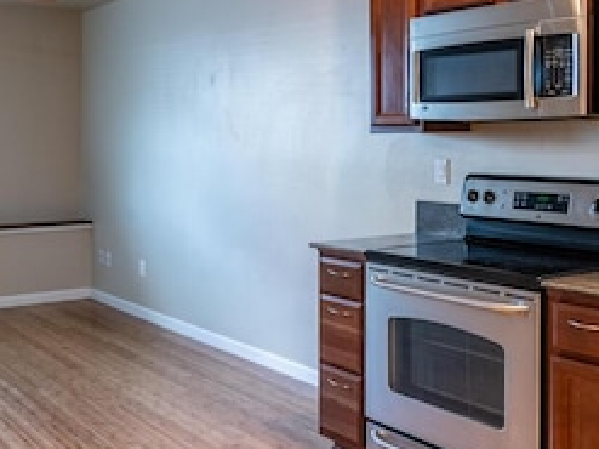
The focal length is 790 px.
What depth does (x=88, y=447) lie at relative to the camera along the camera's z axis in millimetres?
3527

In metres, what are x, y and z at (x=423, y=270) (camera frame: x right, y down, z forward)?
(0.44, 0.16, 3.04)

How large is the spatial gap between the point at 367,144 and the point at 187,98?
1.75 meters

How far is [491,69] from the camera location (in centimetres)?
312

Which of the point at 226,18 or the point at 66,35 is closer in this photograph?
the point at 226,18

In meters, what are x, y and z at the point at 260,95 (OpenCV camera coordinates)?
(-0.25, -0.78, 4.73)

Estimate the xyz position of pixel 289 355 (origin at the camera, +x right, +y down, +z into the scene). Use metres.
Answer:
(-0.08, 0.75, 4.65)

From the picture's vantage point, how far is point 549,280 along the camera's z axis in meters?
2.70

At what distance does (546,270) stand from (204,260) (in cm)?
289

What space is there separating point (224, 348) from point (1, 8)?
11.2ft

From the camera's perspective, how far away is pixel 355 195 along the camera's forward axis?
4185mm

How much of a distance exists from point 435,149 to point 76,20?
13.4 feet

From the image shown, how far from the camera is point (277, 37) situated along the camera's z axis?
180 inches

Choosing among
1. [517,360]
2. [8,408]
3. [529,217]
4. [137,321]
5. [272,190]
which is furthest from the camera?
[137,321]

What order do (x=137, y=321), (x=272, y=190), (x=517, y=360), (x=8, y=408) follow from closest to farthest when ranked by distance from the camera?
(x=517, y=360) → (x=8, y=408) → (x=272, y=190) → (x=137, y=321)

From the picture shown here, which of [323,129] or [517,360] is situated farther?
[323,129]

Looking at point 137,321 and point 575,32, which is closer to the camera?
point 575,32

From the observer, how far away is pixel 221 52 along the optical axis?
16.5 feet

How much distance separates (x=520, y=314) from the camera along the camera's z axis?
2739 millimetres

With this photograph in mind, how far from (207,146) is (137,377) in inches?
62.5

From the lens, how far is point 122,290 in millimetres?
6296

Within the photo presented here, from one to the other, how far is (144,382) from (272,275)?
979mm

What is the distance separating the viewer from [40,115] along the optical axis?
653 cm
